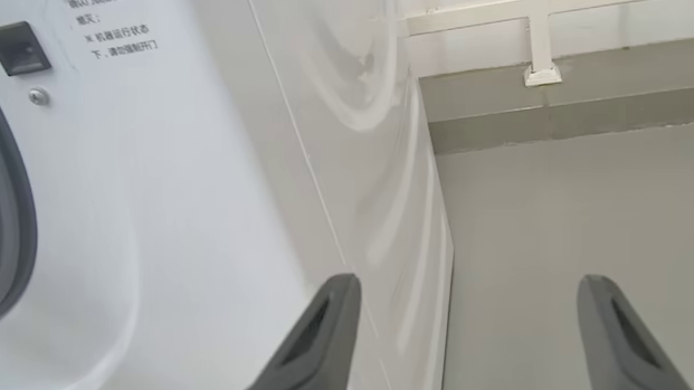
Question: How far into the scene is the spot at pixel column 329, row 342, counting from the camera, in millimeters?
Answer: 91 millimeters

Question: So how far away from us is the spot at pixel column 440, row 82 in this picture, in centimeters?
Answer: 124.4 centimeters

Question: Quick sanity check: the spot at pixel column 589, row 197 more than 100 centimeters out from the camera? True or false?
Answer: False

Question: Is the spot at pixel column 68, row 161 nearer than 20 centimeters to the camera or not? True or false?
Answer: False

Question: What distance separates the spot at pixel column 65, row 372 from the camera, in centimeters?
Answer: 40.3 centimeters

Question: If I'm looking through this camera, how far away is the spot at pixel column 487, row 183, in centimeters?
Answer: 96.5 centimeters

